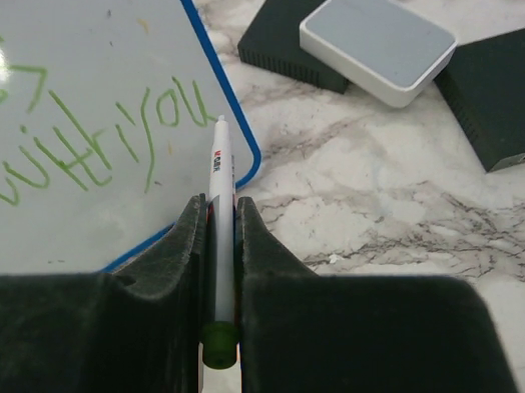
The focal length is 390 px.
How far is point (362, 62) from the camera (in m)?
0.289
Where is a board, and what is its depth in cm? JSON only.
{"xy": [76, 90], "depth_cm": 20.6}
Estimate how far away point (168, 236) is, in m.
0.106
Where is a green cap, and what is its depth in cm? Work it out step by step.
Location: (218, 333)
Edge pixels: (219, 322), (219, 369)
Span in pixels = 369 - 322 = 47 px
True span ≈ 1.0 cm
Distance from the camera = focal length × true span / span in pixels = 390 × 1.0 / 47 = 8.3 cm
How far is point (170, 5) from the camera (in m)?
0.205
